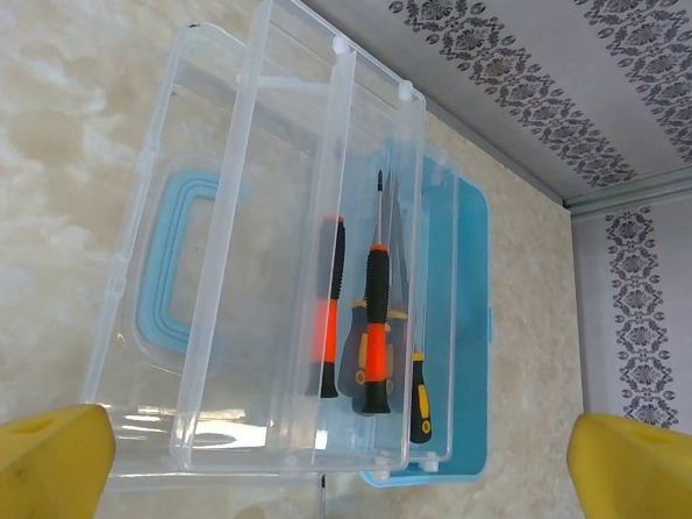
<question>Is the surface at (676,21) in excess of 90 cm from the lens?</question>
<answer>no</answer>
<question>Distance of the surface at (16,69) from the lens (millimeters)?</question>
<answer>About 259 mm.</answer>
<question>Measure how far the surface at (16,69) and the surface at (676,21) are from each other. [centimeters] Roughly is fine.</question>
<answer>Looks like 57 cm.</answer>
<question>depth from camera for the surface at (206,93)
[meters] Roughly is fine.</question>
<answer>I'd estimate 0.34 m.</answer>
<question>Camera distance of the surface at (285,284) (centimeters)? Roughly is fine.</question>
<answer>36 cm or so.</answer>
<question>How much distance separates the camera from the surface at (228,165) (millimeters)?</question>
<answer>Its depth is about 206 mm.</answer>
